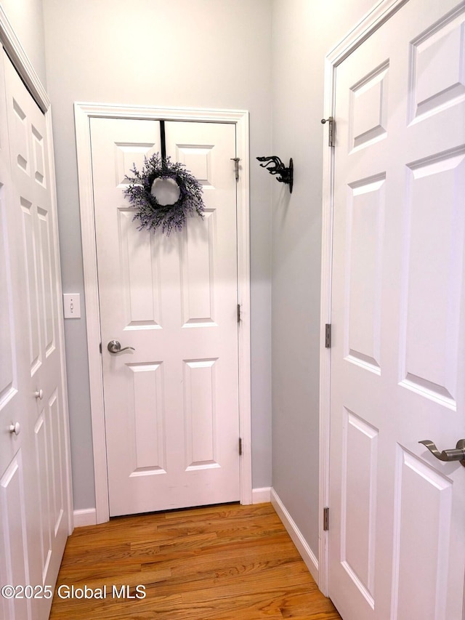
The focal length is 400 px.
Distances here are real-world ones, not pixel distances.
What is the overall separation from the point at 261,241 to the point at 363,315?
1.04 m

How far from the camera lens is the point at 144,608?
66.6 inches

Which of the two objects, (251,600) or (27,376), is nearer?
(27,376)

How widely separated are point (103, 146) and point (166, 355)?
1143mm

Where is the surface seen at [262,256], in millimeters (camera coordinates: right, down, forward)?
(172, -302, 2301)

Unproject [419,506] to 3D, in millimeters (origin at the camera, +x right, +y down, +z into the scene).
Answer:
(520, 547, 1122)

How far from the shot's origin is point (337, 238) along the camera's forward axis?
1.54 meters

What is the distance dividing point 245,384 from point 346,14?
178 centimetres

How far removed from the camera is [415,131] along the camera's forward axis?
3.58 feet

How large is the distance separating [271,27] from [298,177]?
95cm

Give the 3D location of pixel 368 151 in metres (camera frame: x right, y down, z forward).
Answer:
(0.44, -0.52, 1.32)

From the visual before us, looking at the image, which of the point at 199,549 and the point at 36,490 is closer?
the point at 36,490

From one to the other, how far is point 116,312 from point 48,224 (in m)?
0.56

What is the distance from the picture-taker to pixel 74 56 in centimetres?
199

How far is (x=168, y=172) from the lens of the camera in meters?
2.08

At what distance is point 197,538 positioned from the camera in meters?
2.12

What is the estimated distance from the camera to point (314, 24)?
1664 millimetres

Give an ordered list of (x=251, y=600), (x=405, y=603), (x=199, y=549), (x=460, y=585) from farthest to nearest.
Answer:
(x=199, y=549), (x=251, y=600), (x=405, y=603), (x=460, y=585)

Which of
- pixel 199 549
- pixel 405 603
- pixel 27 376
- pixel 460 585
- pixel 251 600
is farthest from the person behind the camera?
pixel 199 549

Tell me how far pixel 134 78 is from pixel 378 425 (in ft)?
6.51

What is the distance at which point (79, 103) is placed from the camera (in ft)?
6.58

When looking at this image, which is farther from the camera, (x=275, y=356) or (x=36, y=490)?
(x=275, y=356)

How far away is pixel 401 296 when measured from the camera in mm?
1176
